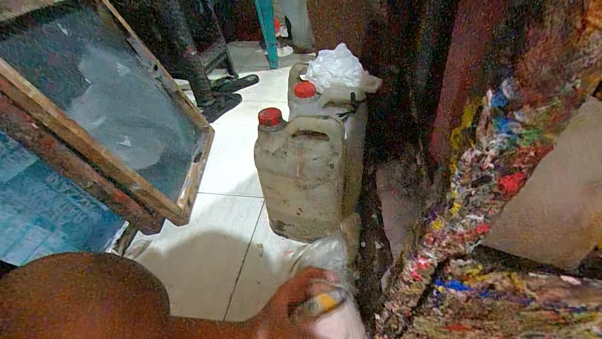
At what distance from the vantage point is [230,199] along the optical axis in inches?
33.03

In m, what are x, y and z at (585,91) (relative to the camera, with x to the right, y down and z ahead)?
(0.117, -0.032, 0.113)

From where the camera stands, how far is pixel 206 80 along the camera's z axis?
132.0 centimetres

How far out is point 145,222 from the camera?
2.384 ft

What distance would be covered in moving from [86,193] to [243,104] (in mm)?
862

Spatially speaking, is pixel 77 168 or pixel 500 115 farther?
pixel 77 168

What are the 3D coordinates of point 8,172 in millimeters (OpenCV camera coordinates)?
(-611, 7, 579)

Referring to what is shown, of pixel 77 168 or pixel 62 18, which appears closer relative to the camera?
pixel 77 168

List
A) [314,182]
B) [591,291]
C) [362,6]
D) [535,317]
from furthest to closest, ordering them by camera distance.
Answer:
[362,6] → [314,182] → [535,317] → [591,291]

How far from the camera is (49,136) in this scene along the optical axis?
22.48 inches

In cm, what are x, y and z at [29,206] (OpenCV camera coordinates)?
(-59.8, 8.2, 61.0)

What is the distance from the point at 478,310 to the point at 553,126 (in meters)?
0.20

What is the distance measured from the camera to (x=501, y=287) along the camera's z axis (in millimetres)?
215

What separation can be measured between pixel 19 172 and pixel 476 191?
2.686ft

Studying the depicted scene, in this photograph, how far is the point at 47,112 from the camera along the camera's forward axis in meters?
0.54

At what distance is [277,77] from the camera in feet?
4.80

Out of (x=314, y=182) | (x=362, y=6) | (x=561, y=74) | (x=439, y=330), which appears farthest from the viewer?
(x=362, y=6)

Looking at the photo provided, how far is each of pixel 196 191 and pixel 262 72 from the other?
2.999 feet

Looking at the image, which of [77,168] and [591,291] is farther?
[77,168]

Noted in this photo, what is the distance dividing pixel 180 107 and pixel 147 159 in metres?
0.31

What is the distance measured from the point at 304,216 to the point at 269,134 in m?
0.20

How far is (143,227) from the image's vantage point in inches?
28.63

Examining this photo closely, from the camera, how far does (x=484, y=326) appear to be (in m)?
0.27
